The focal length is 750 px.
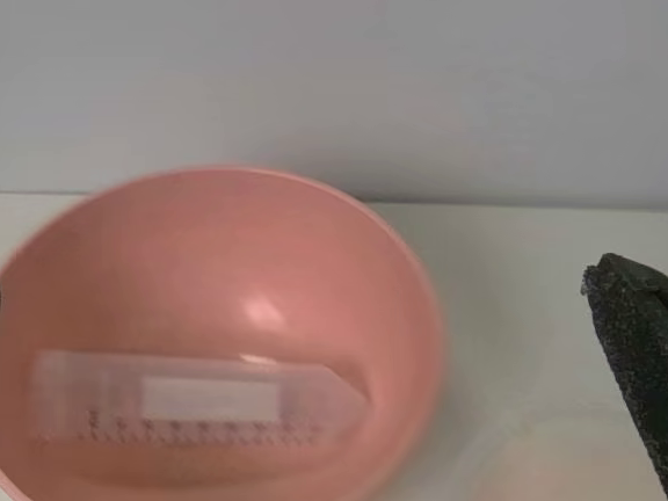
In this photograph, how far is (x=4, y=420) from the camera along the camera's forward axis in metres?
0.224

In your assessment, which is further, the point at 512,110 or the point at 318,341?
the point at 512,110

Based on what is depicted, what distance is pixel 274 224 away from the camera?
293 mm

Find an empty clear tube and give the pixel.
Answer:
(194, 401)

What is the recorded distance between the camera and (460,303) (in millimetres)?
340

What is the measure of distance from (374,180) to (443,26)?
8.7 cm

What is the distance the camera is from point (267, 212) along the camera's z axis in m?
0.291

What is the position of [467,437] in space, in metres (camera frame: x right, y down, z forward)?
(0.051, 0.073, 0.295)

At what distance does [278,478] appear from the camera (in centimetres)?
27.3

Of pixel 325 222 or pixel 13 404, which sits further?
pixel 325 222

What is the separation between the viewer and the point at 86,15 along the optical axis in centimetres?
31.0

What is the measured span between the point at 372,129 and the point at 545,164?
0.083 metres

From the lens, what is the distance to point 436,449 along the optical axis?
0.291 m

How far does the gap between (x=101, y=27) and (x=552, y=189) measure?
0.731 feet

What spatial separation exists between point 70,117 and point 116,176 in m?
0.041

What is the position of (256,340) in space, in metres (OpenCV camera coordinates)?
(-0.033, 0.037, 0.308)

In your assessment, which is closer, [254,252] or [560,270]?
[254,252]

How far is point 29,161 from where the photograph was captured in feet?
1.210
